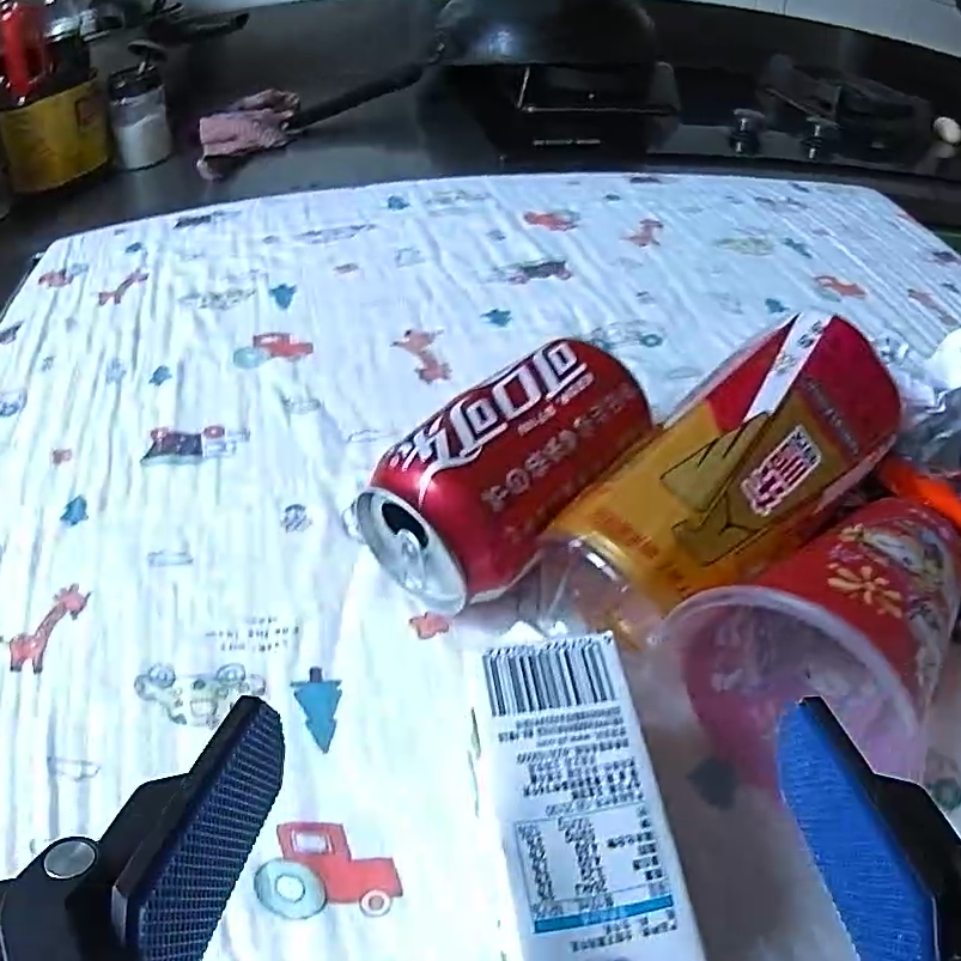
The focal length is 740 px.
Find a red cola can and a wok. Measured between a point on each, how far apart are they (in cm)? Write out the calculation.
Red cola can: pixel (455, 508), depth ≈ 23.5 cm
Wok: pixel (496, 26), depth ≈ 71.7 cm
Offset in the image plane ≈ 55.3 cm
Depth offset = 71.7 - 23.5 = 48.2 cm
Total distance = √(offset in the image plane² + depth offset²) = √(55.3² + 48.2²) = 73.4 cm
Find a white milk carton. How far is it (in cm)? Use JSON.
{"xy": [595, 918], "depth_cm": 14.4}
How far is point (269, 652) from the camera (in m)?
0.259
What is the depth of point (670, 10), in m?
0.956
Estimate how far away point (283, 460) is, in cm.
33.0
